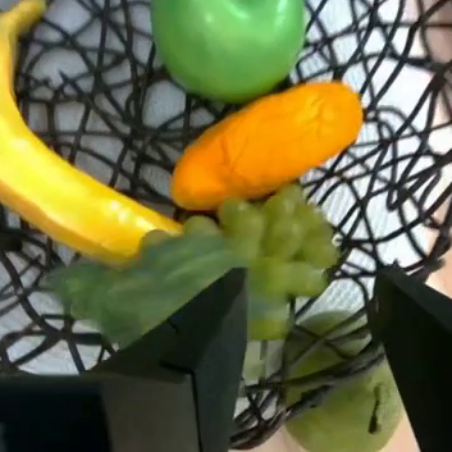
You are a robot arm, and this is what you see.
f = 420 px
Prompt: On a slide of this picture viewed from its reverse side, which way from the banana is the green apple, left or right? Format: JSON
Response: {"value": "left"}

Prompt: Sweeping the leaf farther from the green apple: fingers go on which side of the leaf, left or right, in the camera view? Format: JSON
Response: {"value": "right"}

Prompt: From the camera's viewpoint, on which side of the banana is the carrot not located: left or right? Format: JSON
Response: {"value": "left"}

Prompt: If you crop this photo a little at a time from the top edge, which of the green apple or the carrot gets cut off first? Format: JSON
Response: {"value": "the green apple"}

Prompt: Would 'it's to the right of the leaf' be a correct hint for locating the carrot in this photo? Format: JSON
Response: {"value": "yes"}

